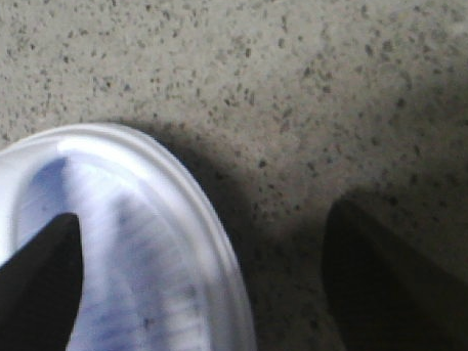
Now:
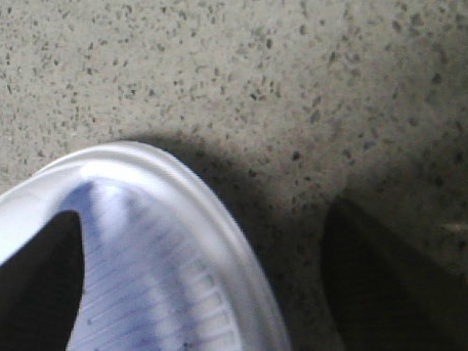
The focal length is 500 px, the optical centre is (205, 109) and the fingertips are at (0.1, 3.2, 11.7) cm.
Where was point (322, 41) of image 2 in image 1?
[298, 56]
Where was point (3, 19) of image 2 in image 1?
out of view
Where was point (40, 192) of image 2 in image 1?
[15, 162]
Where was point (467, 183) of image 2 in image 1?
[419, 204]
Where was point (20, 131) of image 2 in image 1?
out of view
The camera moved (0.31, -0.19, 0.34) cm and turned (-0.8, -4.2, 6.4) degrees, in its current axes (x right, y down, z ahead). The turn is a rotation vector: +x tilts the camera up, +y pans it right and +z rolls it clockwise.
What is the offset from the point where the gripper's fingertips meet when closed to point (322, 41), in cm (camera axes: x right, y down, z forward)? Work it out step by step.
In image 1: (298, 56)
Lens distortion: small
With the camera's turn undone = (298, 56) rotated by (0.8, 4.2, -6.4) degrees = (330, 36)
Disparity in x = 330 - 322 = 8 px, too small to triangulate
Depth ≈ 14.0 cm
Right of the camera = (x - centre x) * depth / focal length = (322 - 205) * 14.0 / 500 = 3.3 cm
Down from the camera = (y - centre y) * depth / focal length = (41 - 109) * 14.0 / 500 = -1.9 cm
From the fingertips = (right, down, depth) - fingertips = (3.3, -1.9, 14.0) - (0.1, 3.2, 11.7) = (3.2, -5.1, 2.3) cm
Would the fingertips close on that exact spot? no
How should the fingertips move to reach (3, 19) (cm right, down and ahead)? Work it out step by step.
In image 1: out of view, so can't triangulate
Depth ≈ 21.7 cm
Right of the camera = (x - centre x) * depth / focal length = (3 - 205) * 21.7 / 500 = -8.8 cm
Down from the camera = (y - centre y) * depth / focal length = (19 - 109) * 21.7 / 500 = -3.9 cm
From the fingertips = (right, down, depth) - fingertips = (-8.8, -3.9, 21.7) - (0.1, 3.2, 11.7) = (-8.9, -7.1, 10.0) cm
Would the fingertips close on that exact spot? no
